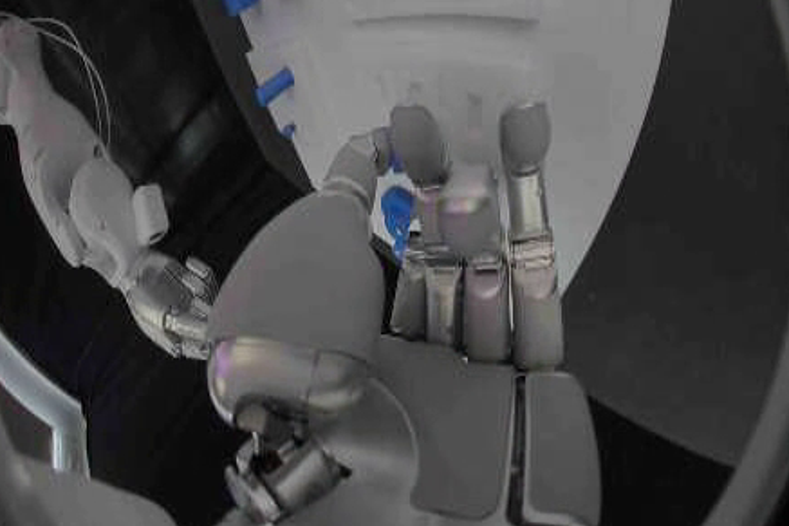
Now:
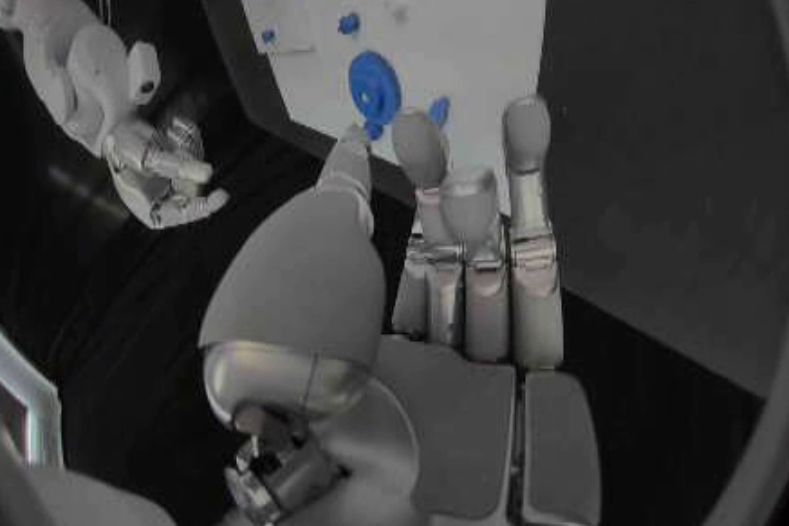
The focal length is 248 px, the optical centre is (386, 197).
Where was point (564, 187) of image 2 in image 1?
[584, 334]
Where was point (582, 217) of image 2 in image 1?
[596, 354]
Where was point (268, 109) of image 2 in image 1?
[289, 169]
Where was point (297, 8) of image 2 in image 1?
[323, 125]
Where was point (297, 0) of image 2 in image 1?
[322, 118]
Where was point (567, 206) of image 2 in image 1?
[585, 345]
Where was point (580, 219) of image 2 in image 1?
[595, 354]
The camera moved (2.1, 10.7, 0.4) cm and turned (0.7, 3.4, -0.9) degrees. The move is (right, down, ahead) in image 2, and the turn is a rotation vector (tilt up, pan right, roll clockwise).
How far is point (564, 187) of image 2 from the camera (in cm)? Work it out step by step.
Same point in image 1: (584, 334)
Lens distortion: too large to triangulate
Estimated depth ≈ 16.6 cm
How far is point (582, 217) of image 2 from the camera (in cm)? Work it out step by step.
Same point in image 1: (596, 354)
Lens distortion: too large to triangulate
Estimated depth ≈ 16.5 cm
